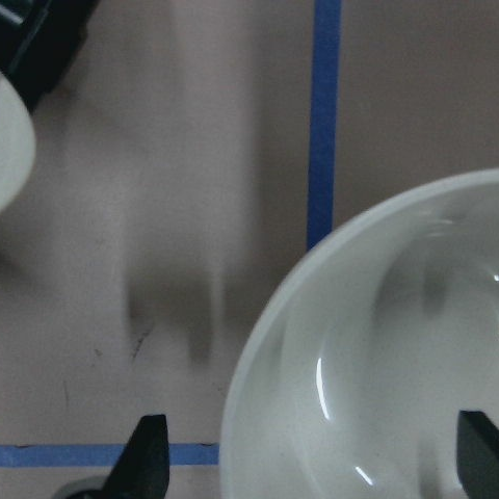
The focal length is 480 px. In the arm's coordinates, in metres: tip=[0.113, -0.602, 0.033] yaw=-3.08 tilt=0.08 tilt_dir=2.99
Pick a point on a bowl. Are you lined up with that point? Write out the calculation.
Bowl: pixel (452, 300)
Where the gripper would land: (301, 400)
Offset right in the picture ≈ 0.065 m
Offset up in the picture ≈ 0.031 m
Picture right, in the arm's axes = (cos(yaw), sin(yaw)) = (cos(-3.08), sin(-3.08)) = (-0.998, -0.062)
Picture up, in the arm's axes = (-sin(yaw), cos(yaw)) = (0.062, -0.998)
Move = offset right × picture right + offset up × picture up = 0.065 × (-0.998, -0.062) + 0.031 × (0.062, -0.998) = (-0.063, -0.035) m
Target = tip + move = (0.113, -0.602) + (-0.063, -0.035) = (0.050, -0.637) m
Length of the move = √((-0.063)² + (-0.035)²) = 0.072 m
Lined up (within 0.02 m)? 0.072 ≥ 0.02, so no
